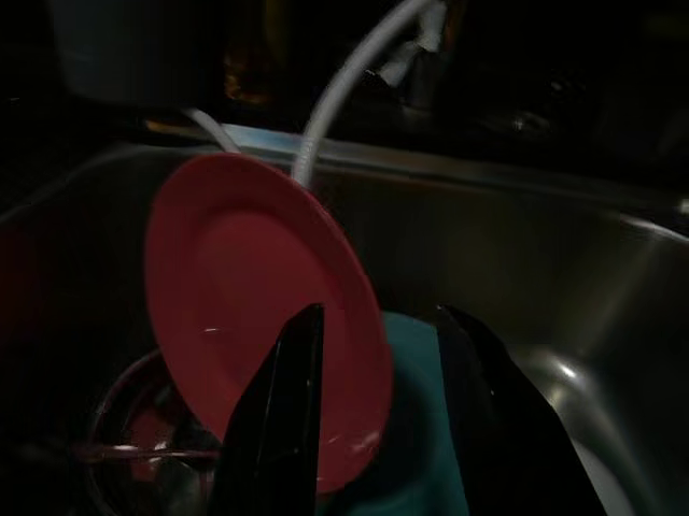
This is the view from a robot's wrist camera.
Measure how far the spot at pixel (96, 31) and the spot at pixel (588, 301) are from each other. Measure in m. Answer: 0.467 metres.
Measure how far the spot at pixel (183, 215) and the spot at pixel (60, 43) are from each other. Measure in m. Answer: 0.180 metres.
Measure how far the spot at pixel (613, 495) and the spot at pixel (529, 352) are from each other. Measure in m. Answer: 0.146 metres.
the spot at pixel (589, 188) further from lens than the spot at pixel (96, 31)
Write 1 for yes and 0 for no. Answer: 1
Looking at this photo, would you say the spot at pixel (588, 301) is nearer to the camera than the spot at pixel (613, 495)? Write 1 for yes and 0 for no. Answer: 0
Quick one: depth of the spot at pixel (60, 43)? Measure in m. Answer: 0.332 metres.
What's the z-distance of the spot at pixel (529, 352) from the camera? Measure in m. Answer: 0.447 metres.
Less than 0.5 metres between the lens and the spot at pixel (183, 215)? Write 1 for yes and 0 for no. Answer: 1
